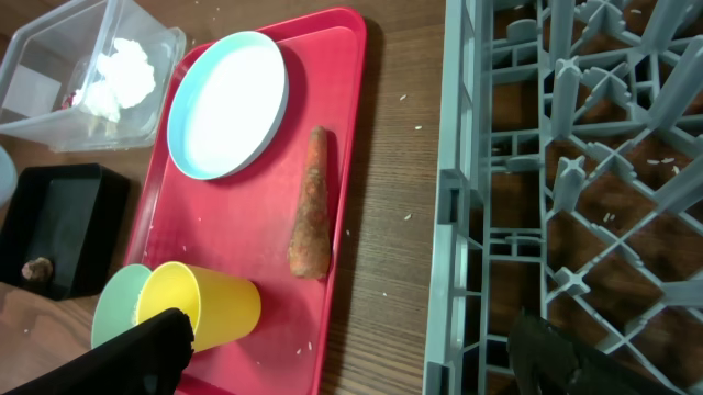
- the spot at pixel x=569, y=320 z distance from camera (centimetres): 23
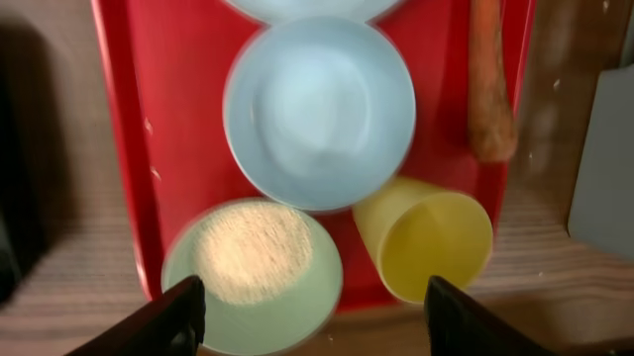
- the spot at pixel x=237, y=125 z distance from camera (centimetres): 21
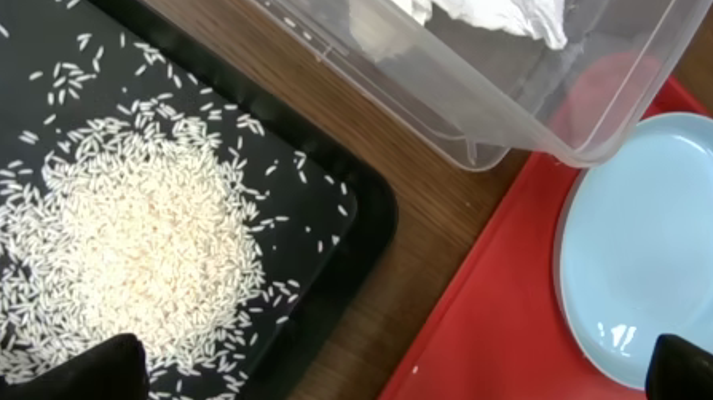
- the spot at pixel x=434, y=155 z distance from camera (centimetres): 30
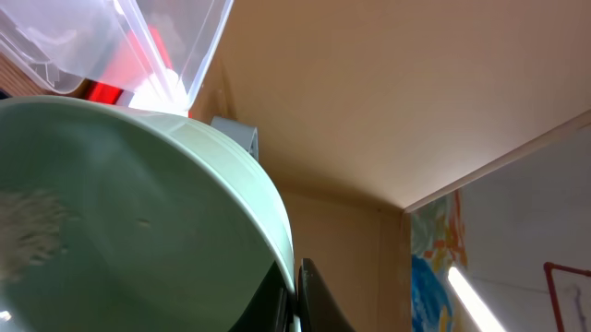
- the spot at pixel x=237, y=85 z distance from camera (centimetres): 73
